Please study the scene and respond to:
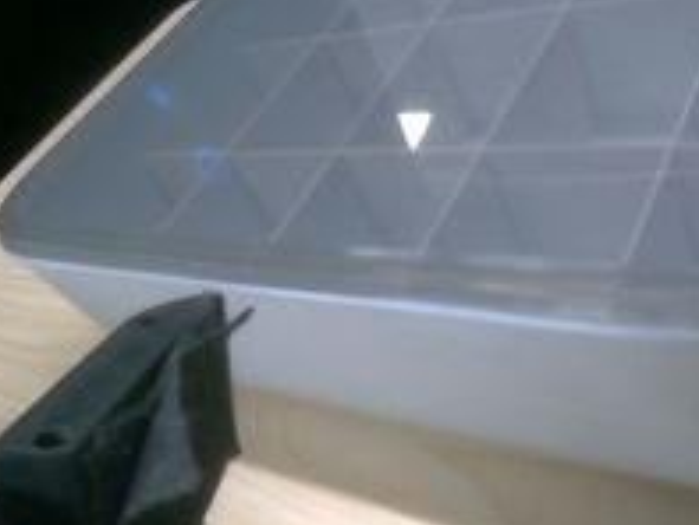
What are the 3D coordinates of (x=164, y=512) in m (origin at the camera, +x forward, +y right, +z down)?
(0.075, -0.017, 0.024)

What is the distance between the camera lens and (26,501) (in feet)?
0.220

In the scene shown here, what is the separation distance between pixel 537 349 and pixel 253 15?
0.838 feet

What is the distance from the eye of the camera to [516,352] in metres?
0.183

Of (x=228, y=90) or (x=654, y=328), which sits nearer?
(x=654, y=328)

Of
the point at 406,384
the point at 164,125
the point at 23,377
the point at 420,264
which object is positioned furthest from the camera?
the point at 23,377

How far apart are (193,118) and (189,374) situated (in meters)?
0.257

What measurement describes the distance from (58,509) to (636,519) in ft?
0.581

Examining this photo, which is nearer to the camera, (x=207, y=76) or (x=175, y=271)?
(x=175, y=271)

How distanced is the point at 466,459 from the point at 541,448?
2.7 cm

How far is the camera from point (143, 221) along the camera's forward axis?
11.24 inches

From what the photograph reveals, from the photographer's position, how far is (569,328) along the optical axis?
16.3cm

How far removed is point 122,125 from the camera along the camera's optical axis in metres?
0.343

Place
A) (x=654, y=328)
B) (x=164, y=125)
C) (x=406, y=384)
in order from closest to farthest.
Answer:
(x=654, y=328), (x=406, y=384), (x=164, y=125)

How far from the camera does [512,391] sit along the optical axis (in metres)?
0.201

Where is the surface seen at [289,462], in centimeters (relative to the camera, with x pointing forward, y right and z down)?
(27.6, -2.0, 7.1)

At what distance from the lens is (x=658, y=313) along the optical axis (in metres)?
0.150

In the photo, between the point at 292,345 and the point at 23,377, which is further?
the point at 23,377

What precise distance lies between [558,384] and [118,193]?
19.2 cm

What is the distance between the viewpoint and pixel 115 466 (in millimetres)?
71

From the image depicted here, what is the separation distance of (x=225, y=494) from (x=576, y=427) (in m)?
0.138

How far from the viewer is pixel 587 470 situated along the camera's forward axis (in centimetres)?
21.8

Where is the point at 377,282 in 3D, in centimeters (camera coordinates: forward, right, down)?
(19.5, 0.8, 0.5)
